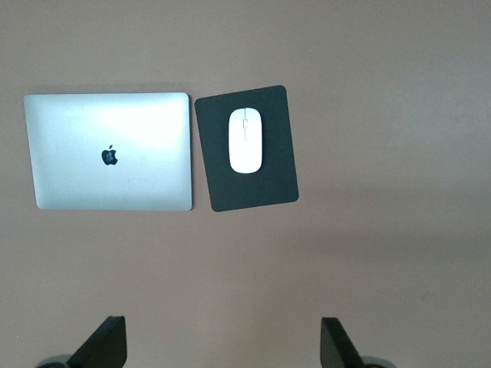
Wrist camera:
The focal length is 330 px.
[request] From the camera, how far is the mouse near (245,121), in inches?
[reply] 22.9in.
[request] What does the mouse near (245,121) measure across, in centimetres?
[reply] 5.9cm.
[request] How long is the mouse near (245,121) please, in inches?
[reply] 4.5in.
